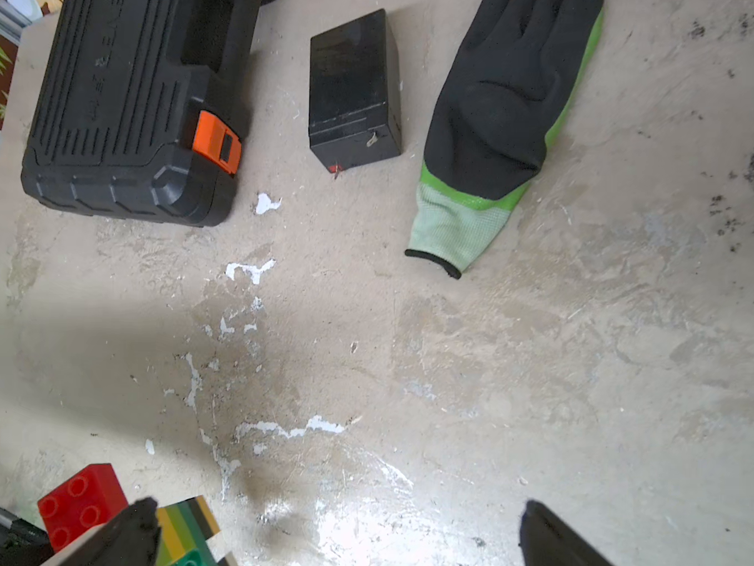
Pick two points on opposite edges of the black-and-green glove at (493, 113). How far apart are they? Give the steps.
True span: about 9.5 cm
Endpoints: (441, 90), (552, 139)
Span in the image = sqrt((552 - 441)^2 + (139 - 90)^2) = 121 px
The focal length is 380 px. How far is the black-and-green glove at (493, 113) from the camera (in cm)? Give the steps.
Depth = focal length * true span / span in the image = 380 * 9.5 / 121 = 29.8 cm
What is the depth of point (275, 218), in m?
0.379
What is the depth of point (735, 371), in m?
0.226
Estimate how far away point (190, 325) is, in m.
0.406
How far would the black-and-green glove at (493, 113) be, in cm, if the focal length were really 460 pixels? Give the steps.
Depth = focal length * true span / span in the image = 460 * 9.5 / 121 = 36.1 cm
